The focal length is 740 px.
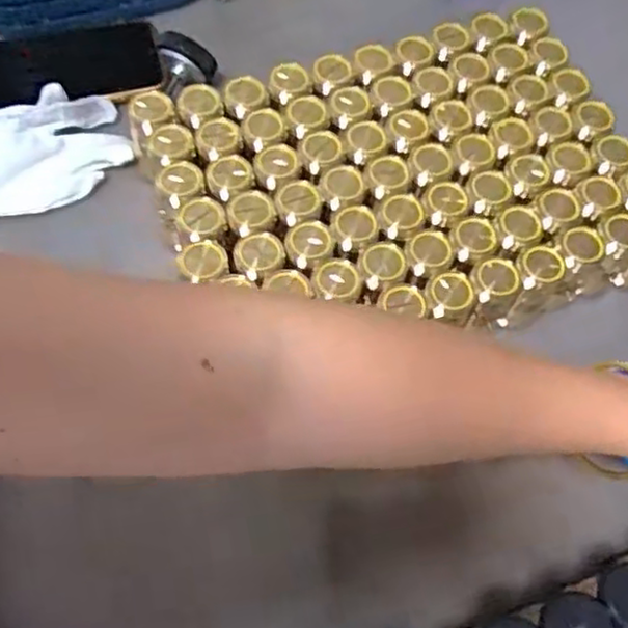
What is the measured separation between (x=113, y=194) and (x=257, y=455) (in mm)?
303

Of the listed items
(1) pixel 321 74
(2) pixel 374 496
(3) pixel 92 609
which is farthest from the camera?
(1) pixel 321 74

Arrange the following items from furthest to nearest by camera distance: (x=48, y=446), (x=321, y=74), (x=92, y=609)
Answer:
(x=321, y=74) → (x=92, y=609) → (x=48, y=446)

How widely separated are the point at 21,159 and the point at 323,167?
8.70 inches

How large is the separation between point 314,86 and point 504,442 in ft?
0.97

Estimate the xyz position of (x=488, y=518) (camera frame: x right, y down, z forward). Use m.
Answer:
(0.108, 0.127, 0.452)

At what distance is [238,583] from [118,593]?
2.70 inches

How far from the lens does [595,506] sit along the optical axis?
1.499 feet

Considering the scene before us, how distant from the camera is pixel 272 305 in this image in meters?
0.28

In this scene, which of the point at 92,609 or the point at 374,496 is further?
the point at 374,496

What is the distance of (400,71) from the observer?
534 mm

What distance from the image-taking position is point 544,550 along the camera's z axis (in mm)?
445

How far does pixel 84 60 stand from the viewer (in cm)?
59.7

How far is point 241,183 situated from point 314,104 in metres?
0.08

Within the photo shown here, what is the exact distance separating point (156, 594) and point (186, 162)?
0.875 feet

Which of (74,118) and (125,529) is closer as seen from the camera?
(125,529)

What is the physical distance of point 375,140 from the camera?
19.87 inches

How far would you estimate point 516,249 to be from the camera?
1.562 ft

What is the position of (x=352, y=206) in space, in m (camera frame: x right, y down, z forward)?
(0.024, -0.069, 0.479)

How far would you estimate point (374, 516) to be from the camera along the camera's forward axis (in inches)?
17.46

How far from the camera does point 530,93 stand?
538mm

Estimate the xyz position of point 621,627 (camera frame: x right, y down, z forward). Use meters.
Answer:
(0.152, 0.155, 0.360)

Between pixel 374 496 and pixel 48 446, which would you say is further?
pixel 374 496
